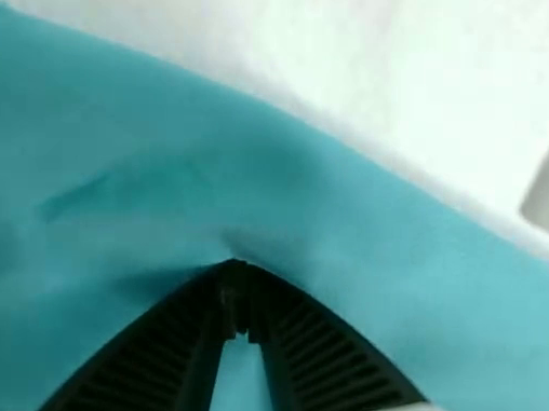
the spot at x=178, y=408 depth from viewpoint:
85 millimetres.
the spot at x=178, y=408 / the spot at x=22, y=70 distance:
93 millimetres.
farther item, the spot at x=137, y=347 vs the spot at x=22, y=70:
The spot at x=22, y=70.
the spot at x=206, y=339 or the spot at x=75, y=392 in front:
The spot at x=75, y=392.
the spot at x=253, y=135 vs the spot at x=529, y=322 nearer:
The spot at x=253, y=135.
